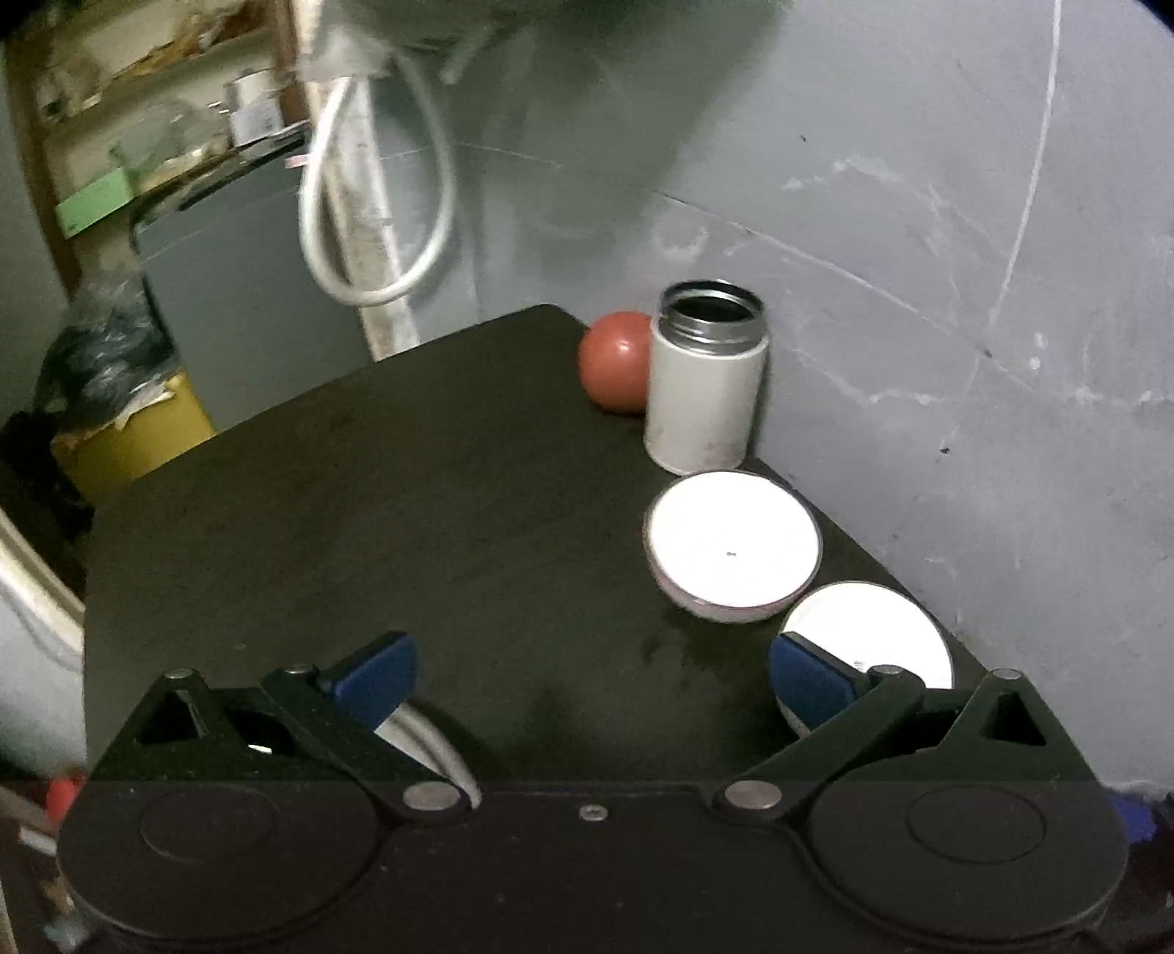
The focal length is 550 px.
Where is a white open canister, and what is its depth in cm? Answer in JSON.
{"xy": [701, 384], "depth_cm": 29.7}
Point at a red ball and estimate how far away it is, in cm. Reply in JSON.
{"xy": [617, 360], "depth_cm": 34.8}
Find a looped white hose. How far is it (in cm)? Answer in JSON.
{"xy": [367, 191], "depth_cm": 54.5}
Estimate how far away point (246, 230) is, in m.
0.732
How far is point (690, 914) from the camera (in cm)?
3.9
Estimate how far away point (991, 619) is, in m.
0.235
